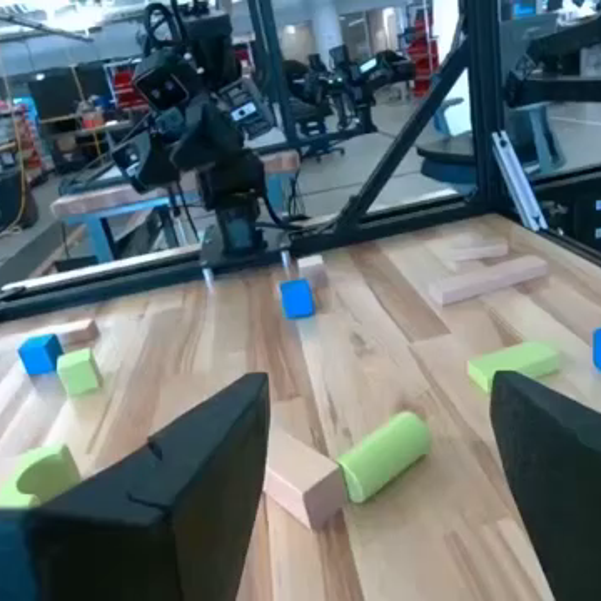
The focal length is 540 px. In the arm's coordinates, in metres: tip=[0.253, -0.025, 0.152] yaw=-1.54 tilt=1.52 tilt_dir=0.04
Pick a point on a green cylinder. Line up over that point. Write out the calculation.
Green cylinder: at (393, 448)
Going straight down, the gripper lands: below the picture
Gap right in the picture ~ -0.004 m
Gap up in the picture ~ 0.172 m
Picture right, in the arm's axes = (cos(yaw), sin(yaw)) = (cos(-1.54), sin(-1.54)) = (0.031, -1.000)
Picture up, in the arm's axes = (-sin(yaw), cos(yaw)) = (1.000, 0.031)
Move = gap right * picture right + gap up * picture up = -0.004 * (0.031, -1.000) + 0.172 * (1.000, 0.031) = (0.172, 0.009) m
Goal = tip + move = (0.253, -0.025) + (0.172, 0.009) = (0.425, -0.016) m
Distance to move = sqrt(0.172**2 + 0.009**2) = 0.172 m
Lined up before moving (within 0.02 m)? 0.172 >= 0.02, so no
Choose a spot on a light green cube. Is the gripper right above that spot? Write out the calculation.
Light green cube: at (530, 358)
Going straight down, the gripper lands: below the picture
Gap right in the picture ~ 0.106 m
Gap up in the picture ~ 0.262 m
Picture right, in the arm's axes = (cos(yaw), sin(yaw)) = (cos(-1.54), sin(-1.54)) = (0.031, -1.000)
Picture up, in the arm's axes = (-sin(yaw), cos(yaw)) = (1.000, 0.031)
Move = gap right * picture right + gap up * picture up = 0.106 * (0.031, -1.000) + 0.262 * (1.000, 0.031) = (0.265, -0.098) m
Goal = tip + move = (0.253, -0.025) + (0.265, -0.098) = (0.518, -0.123) m
Distance to move = sqrt(0.265**2 + (-0.098)**2) = 0.283 m
Lined up (within 0.02 m)? 0.283 >= 0.02, so no
